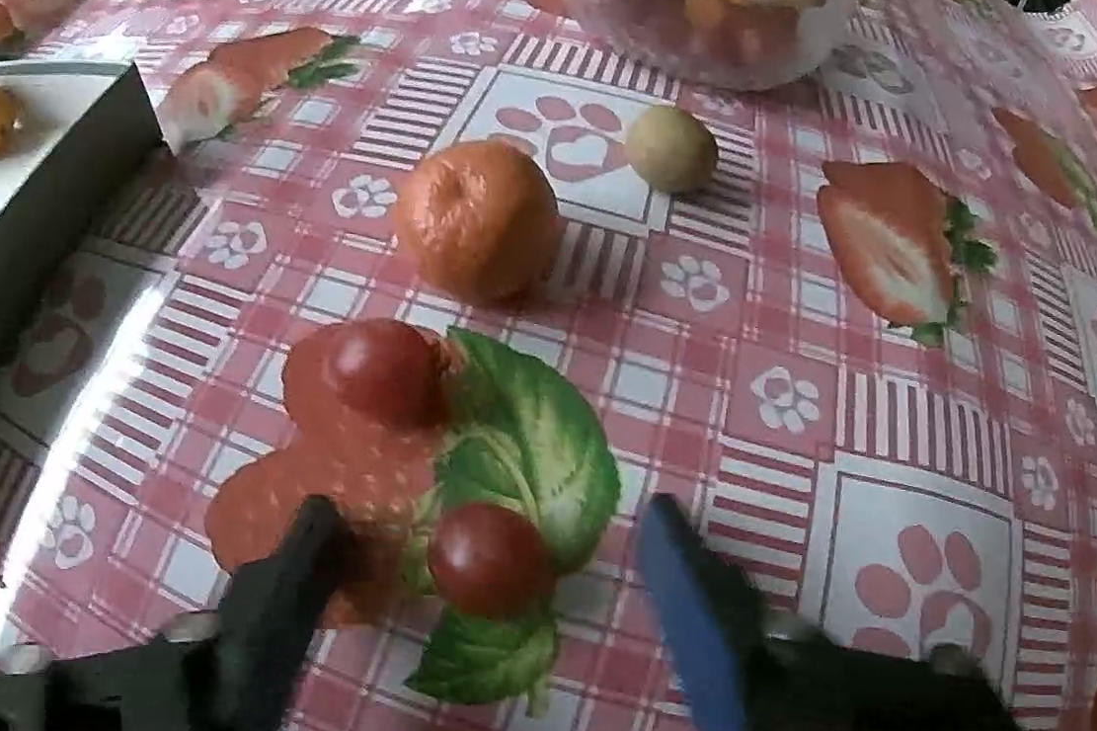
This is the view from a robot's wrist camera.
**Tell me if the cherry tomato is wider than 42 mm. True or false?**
False.

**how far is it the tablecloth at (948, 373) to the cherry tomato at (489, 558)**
That's roughly 143 mm.

